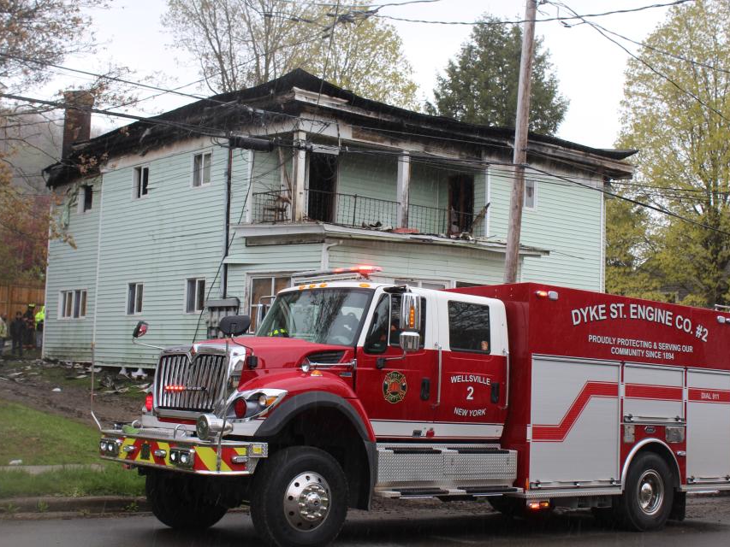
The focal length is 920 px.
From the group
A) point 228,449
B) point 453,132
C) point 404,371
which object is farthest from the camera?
point 453,132

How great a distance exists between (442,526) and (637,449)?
8.75 feet

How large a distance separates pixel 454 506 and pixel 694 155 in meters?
22.9

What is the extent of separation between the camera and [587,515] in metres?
13.3

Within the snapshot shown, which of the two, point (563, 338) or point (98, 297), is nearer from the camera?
point (563, 338)

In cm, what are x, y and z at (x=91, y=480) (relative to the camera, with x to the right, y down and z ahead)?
(-335, 254, 1124)

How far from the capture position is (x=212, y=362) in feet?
29.3

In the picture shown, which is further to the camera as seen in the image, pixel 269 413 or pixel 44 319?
pixel 44 319

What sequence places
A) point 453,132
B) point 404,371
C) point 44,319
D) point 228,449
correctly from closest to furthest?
point 228,449 → point 404,371 → point 453,132 → point 44,319

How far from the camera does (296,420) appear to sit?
8.86 metres

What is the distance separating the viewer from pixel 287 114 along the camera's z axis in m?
22.3

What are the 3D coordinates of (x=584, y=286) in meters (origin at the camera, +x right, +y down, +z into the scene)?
(6.94, 0.42, 28.96)

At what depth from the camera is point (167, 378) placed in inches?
372

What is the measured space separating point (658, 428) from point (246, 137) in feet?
41.4

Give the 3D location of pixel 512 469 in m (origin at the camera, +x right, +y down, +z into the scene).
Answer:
(1.65, 2.20, 10.27)

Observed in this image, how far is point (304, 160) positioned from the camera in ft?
74.0

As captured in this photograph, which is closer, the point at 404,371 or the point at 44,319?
the point at 404,371

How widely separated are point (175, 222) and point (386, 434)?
58.6 feet

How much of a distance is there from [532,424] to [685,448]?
303cm

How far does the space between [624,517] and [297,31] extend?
28199 mm

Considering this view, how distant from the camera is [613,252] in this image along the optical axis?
36348 millimetres

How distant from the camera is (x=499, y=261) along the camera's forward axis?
25.1 metres

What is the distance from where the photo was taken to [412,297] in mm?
9328
